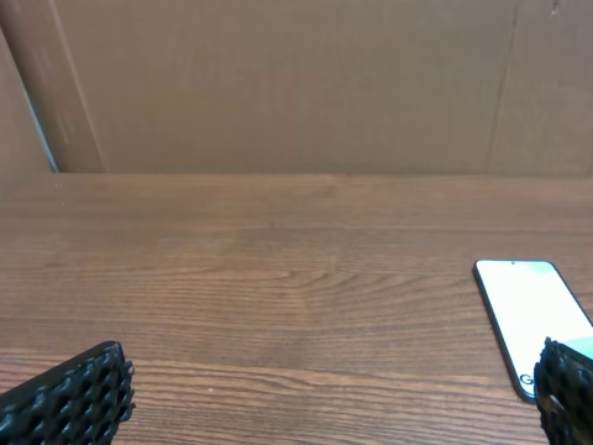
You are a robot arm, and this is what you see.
How much does the wrist need to advance for the fingertips to be even with the phone? 19.7 cm
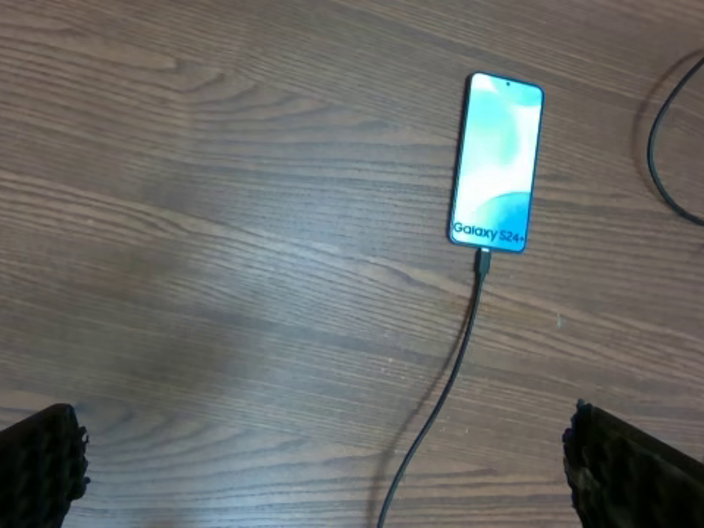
How much does the wrist need to advance for the fingertips to be even with the phone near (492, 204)? 33.8 cm
